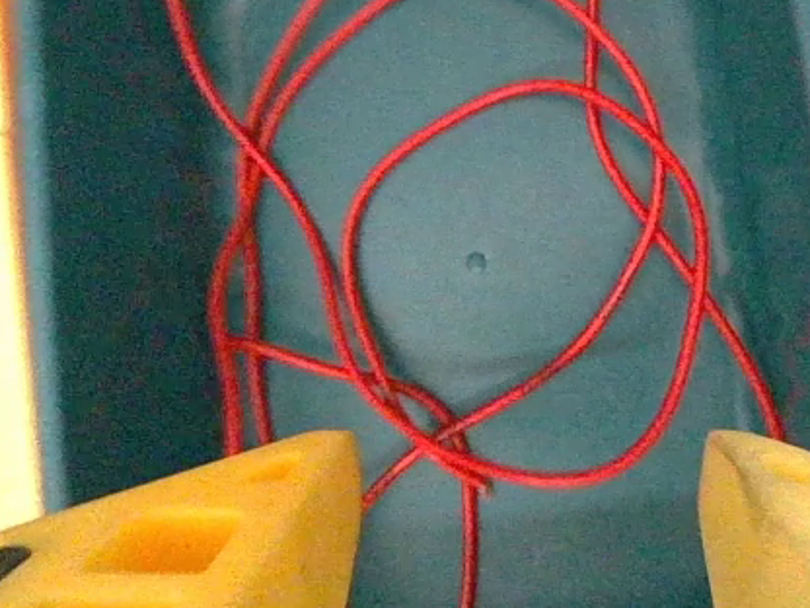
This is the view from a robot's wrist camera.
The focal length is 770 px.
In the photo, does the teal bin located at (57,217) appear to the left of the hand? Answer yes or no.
yes

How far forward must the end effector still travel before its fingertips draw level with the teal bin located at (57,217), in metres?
Close to 0.071 m.

